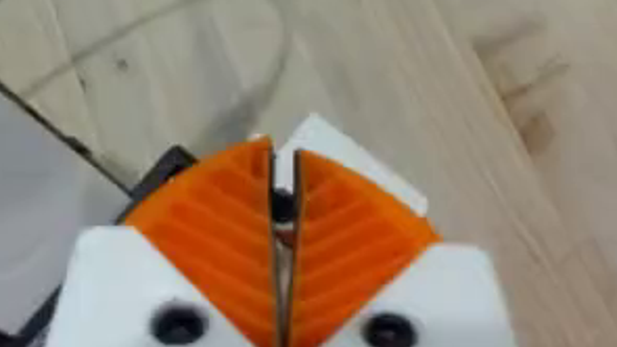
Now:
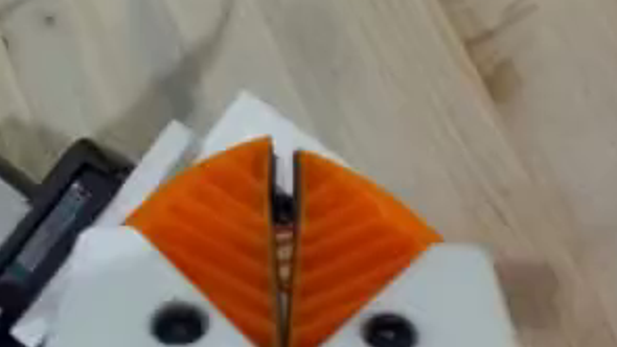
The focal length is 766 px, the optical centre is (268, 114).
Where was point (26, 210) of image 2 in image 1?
[127, 203]
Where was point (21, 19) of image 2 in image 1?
[97, 64]
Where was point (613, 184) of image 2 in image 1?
out of view
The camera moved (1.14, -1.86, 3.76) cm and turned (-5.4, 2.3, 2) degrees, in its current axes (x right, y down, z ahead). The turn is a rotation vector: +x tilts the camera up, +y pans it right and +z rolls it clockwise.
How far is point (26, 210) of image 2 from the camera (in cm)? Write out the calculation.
In image 1: (127, 203)
Lens distortion: small
Corrected for the turn = (127, 203) rotated by (5.4, -2.3, -2) degrees = (98, 136)
Parallax in y = 136 − 210 = -74 px
Pixels from centre = 136 − 114 = 22 px
Depth = (focal length × move down − pixels from centre × move ahead) / parallax = (766 × (-1.86) − 22 × 3.76) / (-74) = (-1424.76 − 82.72) / (-74) = -1507.48 / (-74) = 20.4 cm
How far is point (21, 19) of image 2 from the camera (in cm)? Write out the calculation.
In image 1: (97, 64)
Lens distortion: small
Corrected for the turn = (97, 64) rotated by (5.4, -2.3, -2) degrees = (59, -3)
Parallax in x = 59 − 21 = 38 px
Pixels from centre = 59 − 268 = -209 px
Depth = (focal length × move right − pixels from centre × move ahead) / parallax = (766 × 1.14 − (-209) × 3.76) / 38 = (873.24 − (-785.84)) / 38 = 1659.08 / 38 = 43.7 cm
